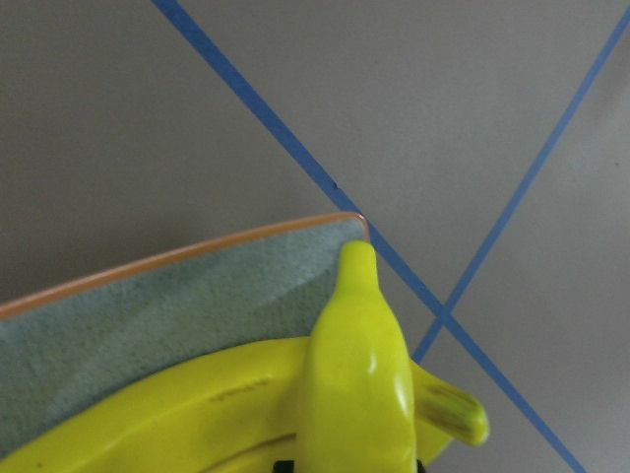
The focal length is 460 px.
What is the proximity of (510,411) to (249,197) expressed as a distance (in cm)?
28.0

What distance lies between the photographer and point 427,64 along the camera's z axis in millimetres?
291

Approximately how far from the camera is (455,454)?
0.336 m

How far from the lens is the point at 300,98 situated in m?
0.248

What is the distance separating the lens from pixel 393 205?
0.287 meters

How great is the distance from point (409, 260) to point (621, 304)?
28.1cm

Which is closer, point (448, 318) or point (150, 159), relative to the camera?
point (150, 159)

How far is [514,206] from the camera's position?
13.62 inches

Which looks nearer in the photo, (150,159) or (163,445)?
(163,445)

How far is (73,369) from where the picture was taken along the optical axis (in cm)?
16.6

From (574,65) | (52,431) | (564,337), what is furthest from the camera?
(564,337)

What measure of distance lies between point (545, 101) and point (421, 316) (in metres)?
0.198

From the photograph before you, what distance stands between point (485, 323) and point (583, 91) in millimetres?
212

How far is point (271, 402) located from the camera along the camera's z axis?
0.181 m

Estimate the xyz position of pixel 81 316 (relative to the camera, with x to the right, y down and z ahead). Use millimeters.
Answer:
(-86, 29, 168)

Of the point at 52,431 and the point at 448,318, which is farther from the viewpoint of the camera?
the point at 448,318

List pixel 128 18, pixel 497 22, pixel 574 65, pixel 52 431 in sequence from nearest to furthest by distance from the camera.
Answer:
pixel 52 431
pixel 128 18
pixel 497 22
pixel 574 65

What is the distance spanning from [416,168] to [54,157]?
0.666 ft

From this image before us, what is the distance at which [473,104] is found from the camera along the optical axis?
1.035 ft

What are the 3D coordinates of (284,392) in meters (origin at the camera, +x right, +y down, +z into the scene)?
(-0.012, 0.062, 0.182)

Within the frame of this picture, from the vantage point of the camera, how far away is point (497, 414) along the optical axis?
358 mm

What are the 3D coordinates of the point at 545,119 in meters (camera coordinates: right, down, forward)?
(0.181, -0.093, 0.357)

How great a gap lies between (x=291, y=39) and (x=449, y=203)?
0.149 metres
